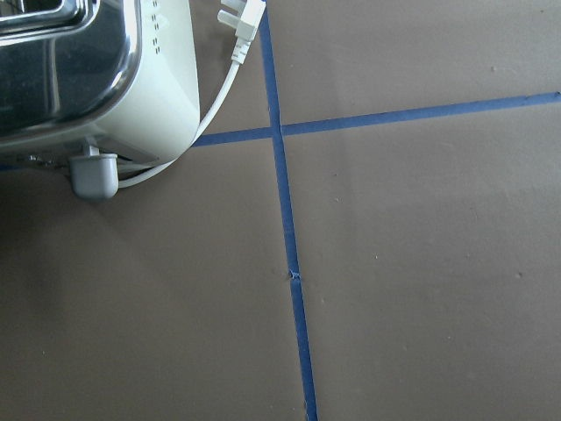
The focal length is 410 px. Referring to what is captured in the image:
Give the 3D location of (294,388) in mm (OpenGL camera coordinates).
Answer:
(12, -162, -374)

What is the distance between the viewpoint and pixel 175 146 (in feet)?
1.072

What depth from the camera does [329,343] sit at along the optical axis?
37.5 cm

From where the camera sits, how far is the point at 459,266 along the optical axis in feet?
1.235

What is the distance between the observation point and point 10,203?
37.4 cm

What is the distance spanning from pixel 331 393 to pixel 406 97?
0.281 metres

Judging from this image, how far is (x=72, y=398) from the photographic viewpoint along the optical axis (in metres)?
0.372

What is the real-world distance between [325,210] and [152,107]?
0.617ft

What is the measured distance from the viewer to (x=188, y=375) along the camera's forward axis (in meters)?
0.374

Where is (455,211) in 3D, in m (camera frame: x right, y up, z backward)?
(0.161, 0.001, -0.377)

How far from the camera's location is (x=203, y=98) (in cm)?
37.6

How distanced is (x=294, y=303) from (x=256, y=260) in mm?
53

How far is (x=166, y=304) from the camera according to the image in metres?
0.374

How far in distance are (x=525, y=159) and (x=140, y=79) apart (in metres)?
0.343

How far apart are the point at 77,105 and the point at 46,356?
279mm

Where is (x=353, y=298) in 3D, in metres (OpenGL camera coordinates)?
(0.067, -0.079, -0.375)

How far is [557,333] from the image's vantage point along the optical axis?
0.376 metres

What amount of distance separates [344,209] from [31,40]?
267mm
